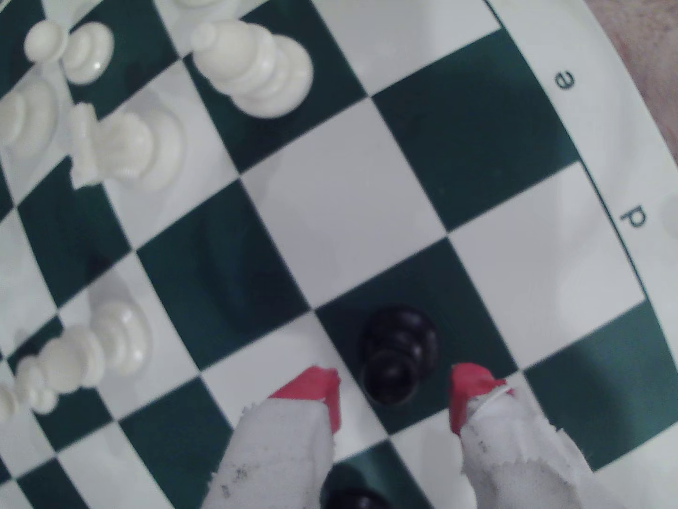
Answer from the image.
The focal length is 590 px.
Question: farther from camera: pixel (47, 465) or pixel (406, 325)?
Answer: pixel (47, 465)

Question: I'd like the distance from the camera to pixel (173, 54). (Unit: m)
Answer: 0.142

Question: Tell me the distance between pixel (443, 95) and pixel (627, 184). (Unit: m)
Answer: 0.049

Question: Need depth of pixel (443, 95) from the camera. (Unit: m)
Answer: 0.131

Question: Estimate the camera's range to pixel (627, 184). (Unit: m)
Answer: 0.125

